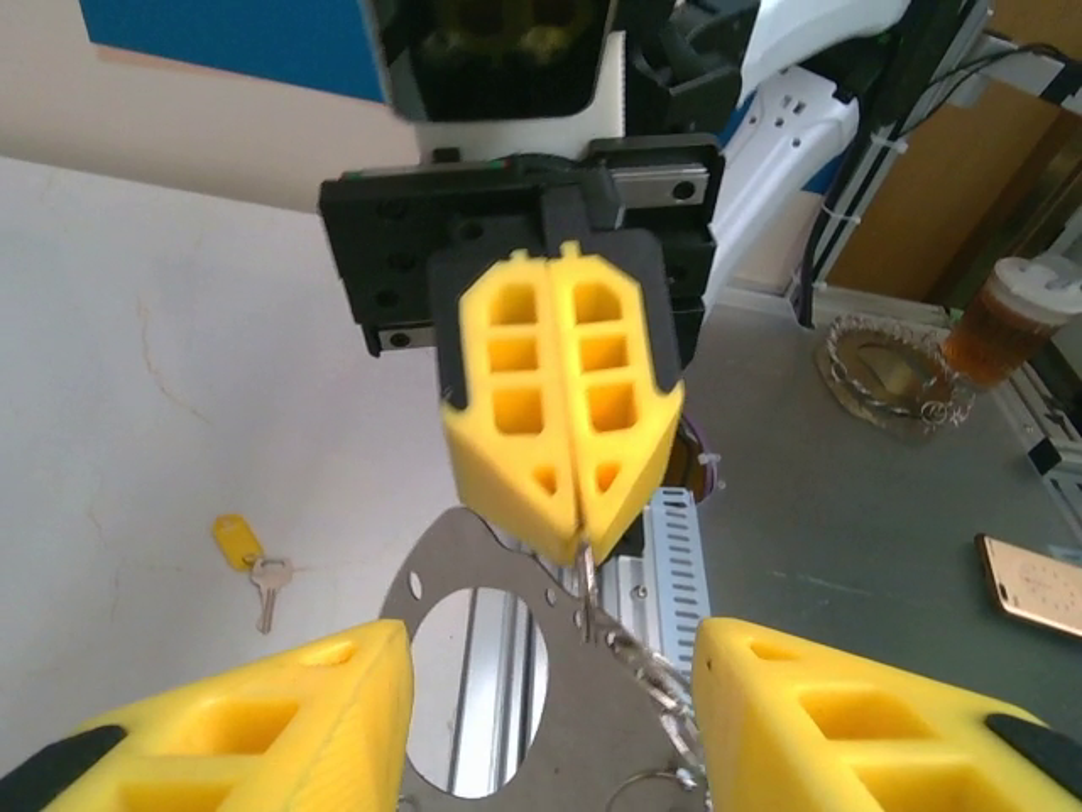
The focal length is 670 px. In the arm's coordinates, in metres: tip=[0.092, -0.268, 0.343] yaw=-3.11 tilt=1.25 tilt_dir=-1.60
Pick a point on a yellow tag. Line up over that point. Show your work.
Yellow tag: pixel (239, 542)
Where the gripper would land: below the image
Error right in the image: about -0.158 m
Error up in the image: about 0.214 m
Image right, in the arm's axes = (cos(yaw), sin(yaw)) = (cos(-3.11), sin(-3.11)) = (-1.000, -0.032)
Image up, in the arm's axes = (-sin(yaw), cos(yaw)) = (0.032, -1.000)
Move = error right * image right + error up * image up = -0.158 * (-1.000, -0.032) + 0.214 * (0.032, -1.000) = (0.165, -0.209) m
Goal = tip + move = (0.092, -0.268) + (0.165, -0.209) = (0.257, -0.477) m
Length of the move = sqrt(0.165^2 + (-0.209)^2) = 0.266 m
Already lined up (within 0.02 m)? 0.266 >= 0.02, so no
